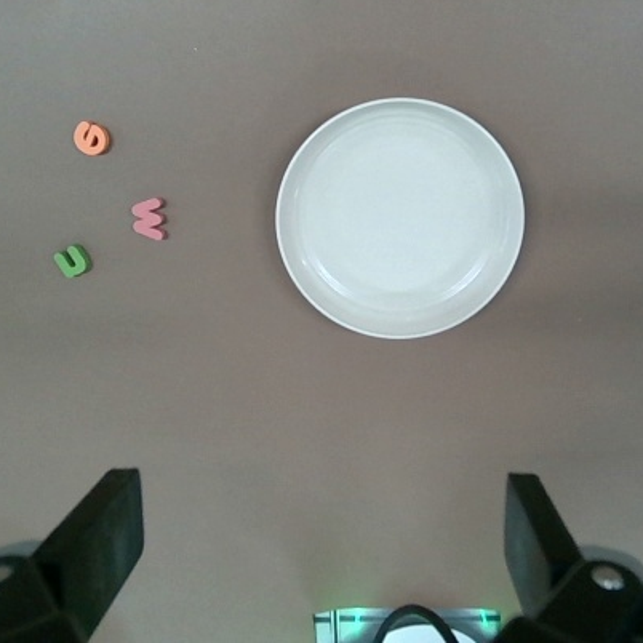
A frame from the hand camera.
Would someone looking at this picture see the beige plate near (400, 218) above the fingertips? yes
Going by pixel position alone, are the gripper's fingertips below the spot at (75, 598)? no
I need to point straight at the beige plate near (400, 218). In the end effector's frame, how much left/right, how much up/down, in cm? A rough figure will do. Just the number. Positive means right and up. (4, 5)
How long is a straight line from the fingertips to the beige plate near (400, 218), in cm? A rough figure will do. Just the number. 37
